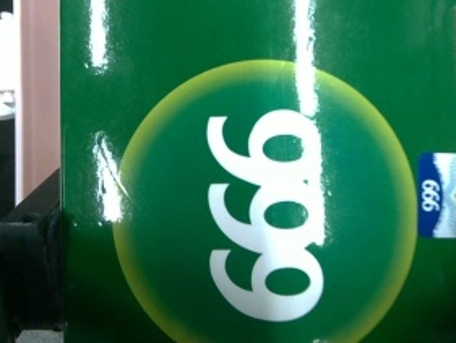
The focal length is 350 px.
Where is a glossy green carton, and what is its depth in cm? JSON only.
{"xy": [262, 75], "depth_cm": 6.3}
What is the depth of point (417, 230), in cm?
6.6
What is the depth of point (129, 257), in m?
0.066
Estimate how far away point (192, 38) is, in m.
0.063
